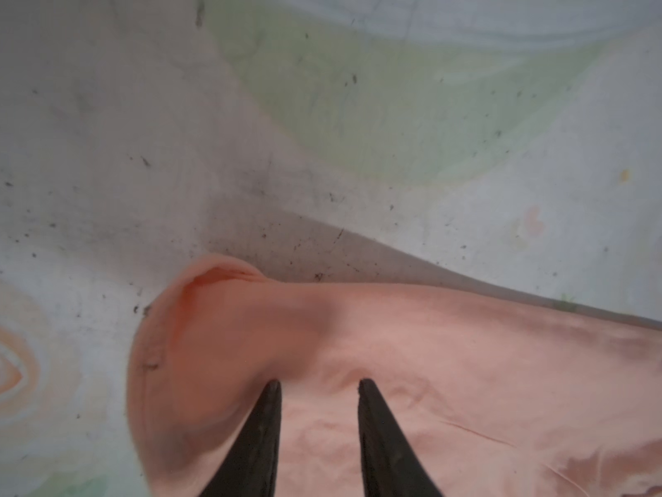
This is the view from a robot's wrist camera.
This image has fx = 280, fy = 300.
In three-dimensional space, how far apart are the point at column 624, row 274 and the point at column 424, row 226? Between the point at column 624, row 274 and the point at column 424, row 226, the distance is 137 millimetres.
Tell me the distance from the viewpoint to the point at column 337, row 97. Looking through the camera, the point at column 337, row 97 is about 111 millimetres away.
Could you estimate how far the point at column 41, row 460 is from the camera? From the viewpoint of this photo, the point at column 41, row 460 is 118 millimetres away.
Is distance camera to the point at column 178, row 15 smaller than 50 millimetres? no
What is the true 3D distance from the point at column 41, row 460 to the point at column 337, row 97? The actual distance between the point at column 41, row 460 and the point at column 337, row 97 is close to 190 millimetres.
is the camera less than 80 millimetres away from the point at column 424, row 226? no
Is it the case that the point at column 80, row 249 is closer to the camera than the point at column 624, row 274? yes
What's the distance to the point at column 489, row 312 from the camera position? From the look of it, the point at column 489, row 312 is 145 millimetres from the camera.
